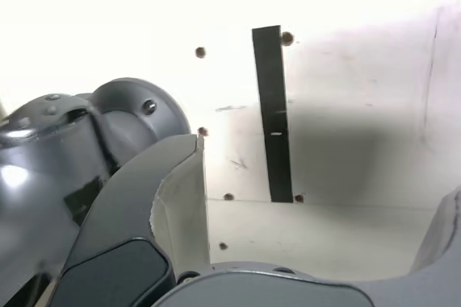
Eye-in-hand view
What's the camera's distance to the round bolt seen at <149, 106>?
10.2 inches.
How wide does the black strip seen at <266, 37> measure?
0.7 inches.
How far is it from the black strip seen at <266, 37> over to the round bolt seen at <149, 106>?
4.1 inches.
